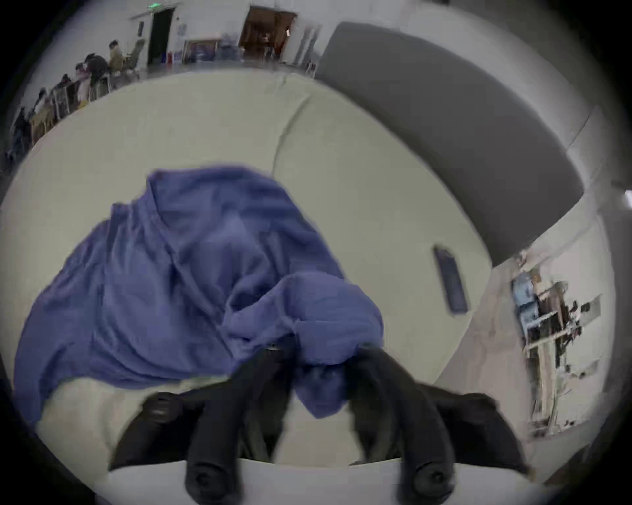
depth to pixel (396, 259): 12.3 in
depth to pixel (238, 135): 12.6 in
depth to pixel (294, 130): 15.9 in
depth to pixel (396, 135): 26.9 in
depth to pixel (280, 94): 21.0 in
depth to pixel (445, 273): 13.8 in
